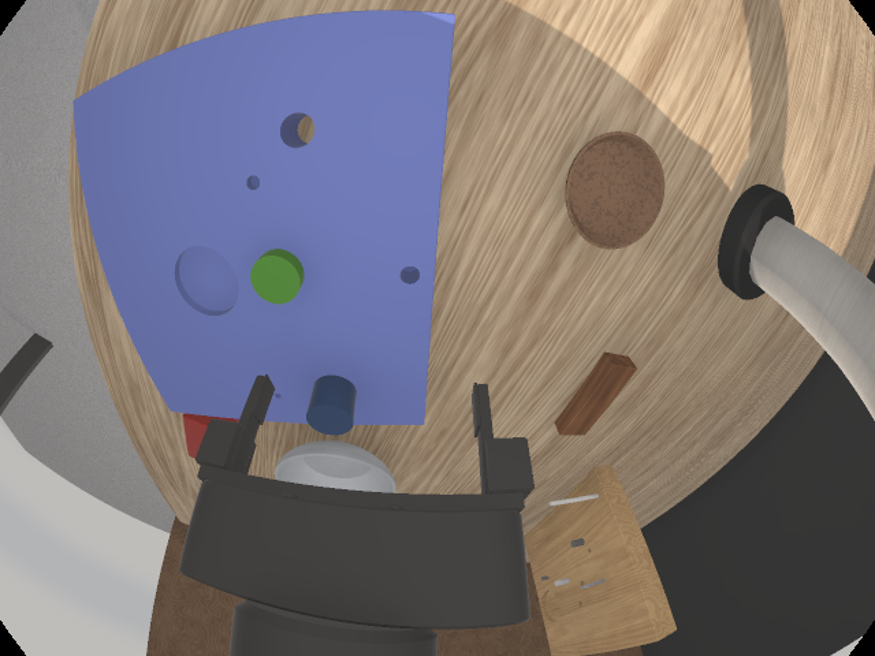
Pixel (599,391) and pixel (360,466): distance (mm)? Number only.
194
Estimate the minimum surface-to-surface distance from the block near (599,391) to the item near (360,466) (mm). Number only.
132
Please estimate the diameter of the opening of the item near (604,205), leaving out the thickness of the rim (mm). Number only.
58
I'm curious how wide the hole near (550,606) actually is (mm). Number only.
50
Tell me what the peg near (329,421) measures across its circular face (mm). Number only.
25
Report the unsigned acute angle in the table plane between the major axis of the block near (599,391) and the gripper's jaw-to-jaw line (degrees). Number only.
75
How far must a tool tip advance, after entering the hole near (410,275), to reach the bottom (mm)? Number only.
12
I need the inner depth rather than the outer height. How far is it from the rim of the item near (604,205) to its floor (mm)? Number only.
7
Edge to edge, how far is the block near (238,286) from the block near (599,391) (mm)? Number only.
113
